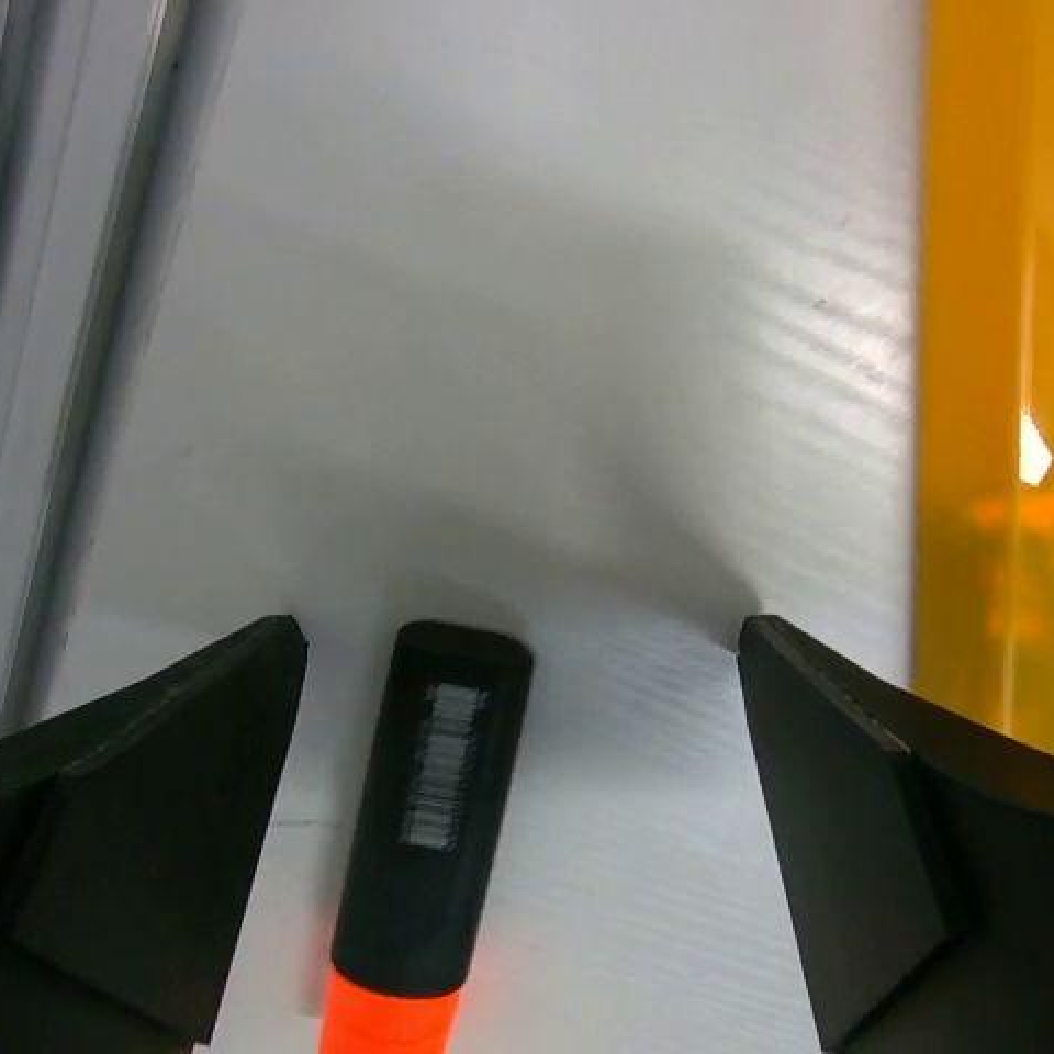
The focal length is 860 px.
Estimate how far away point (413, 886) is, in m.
0.152
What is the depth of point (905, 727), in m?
0.091
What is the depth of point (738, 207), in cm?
12.2
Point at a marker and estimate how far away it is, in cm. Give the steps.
Location: (455, 681)
Edge pixels: (354, 832), (492, 860)
Apparent size = √((492 - 354)² + (860 - 832)²) = 141 px
Real size ≈ 2.5 cm
Distance = focal length × real size / apparent size = 860 × 2.5 / 141 = 15.2 cm
